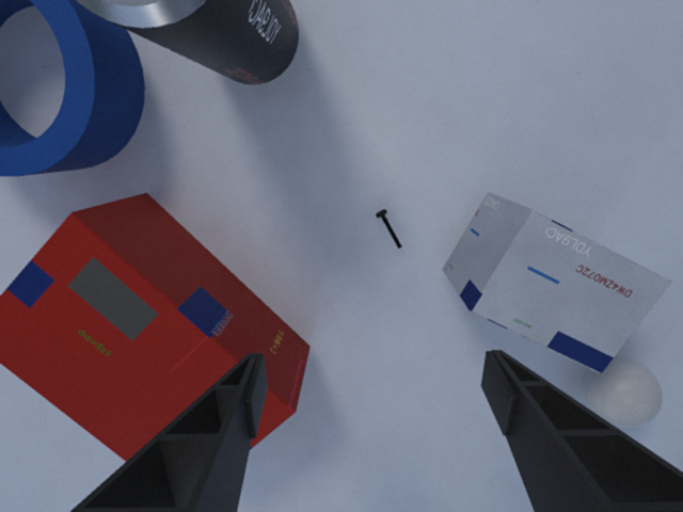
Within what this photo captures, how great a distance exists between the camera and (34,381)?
21.3cm

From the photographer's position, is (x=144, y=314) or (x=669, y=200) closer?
(x=144, y=314)

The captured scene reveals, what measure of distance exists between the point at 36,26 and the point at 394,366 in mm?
297

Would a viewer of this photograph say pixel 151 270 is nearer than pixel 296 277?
Yes

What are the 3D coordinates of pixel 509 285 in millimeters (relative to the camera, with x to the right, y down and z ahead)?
(79, 14, 195)

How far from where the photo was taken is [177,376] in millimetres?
209

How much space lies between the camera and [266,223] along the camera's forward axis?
0.260 meters

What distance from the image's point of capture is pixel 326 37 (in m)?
0.229

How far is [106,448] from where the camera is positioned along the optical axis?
12.26 inches

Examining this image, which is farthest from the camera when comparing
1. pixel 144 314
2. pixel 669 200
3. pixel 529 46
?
pixel 669 200

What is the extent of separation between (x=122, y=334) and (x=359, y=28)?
204 mm

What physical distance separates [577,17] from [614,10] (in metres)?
0.019

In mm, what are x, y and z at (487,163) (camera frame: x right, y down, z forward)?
(86, -55, 245)

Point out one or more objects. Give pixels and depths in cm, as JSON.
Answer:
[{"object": "bolt", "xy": [388, 226], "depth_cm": 25.3}, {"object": "box", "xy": [551, 283], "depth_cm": 19.4}, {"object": "ball", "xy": [622, 393], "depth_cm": 24.1}]

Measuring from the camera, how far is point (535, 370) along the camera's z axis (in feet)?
0.924

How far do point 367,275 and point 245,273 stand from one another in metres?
0.079

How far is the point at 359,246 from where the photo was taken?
262 millimetres

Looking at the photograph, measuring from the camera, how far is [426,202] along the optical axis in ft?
0.829
